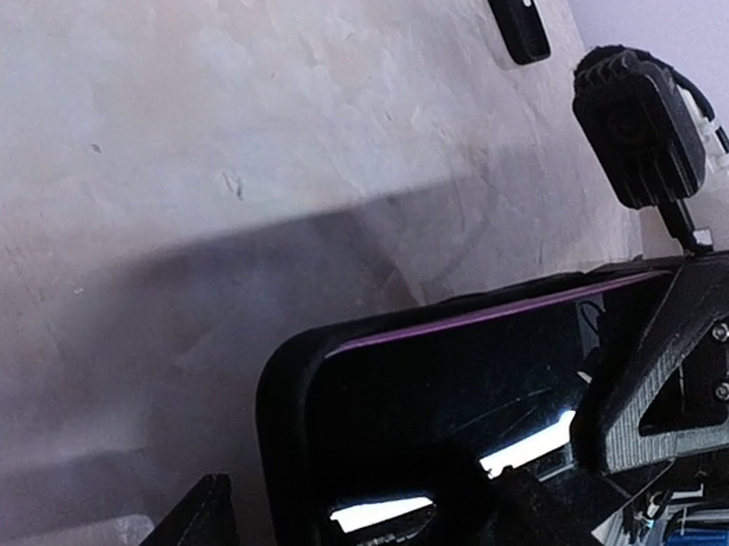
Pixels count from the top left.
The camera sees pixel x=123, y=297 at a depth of 3.5 in.
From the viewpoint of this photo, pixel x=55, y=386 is 3.0 in away.
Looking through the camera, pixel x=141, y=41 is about 3.8 in away.
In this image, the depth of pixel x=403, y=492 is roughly 3.4 in.
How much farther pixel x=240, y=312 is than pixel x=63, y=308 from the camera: 1.2 in.
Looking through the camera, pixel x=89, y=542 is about 2.9 in away.
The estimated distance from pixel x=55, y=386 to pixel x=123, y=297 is 0.9 in.
